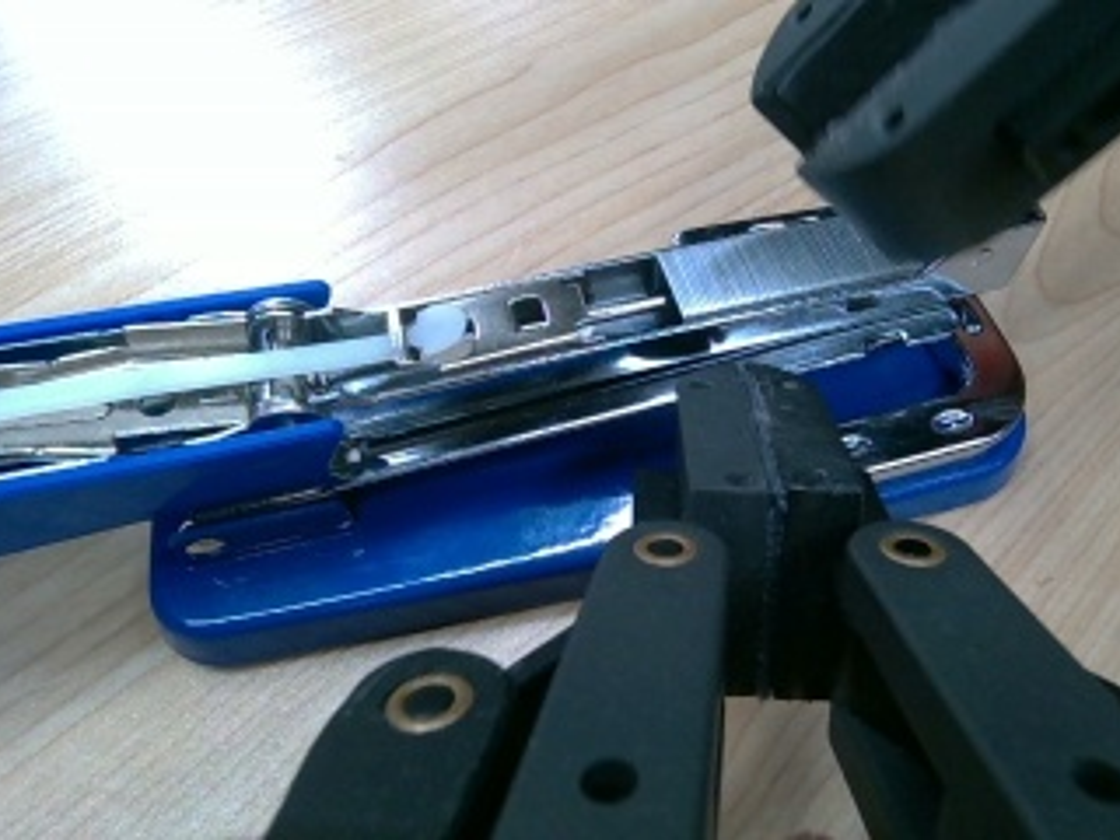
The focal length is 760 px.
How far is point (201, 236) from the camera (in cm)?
14.8
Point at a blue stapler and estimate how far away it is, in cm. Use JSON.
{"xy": [372, 463], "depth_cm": 10.0}
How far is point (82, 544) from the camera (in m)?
0.112
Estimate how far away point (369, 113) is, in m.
0.173
